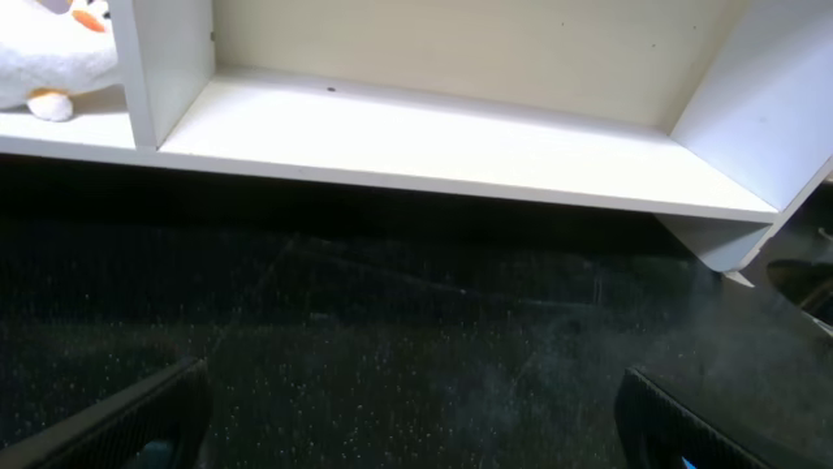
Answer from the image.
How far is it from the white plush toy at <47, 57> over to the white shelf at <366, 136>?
The white plush toy at <47, 57> and the white shelf at <366, 136> sit about 0.213 m from each other.
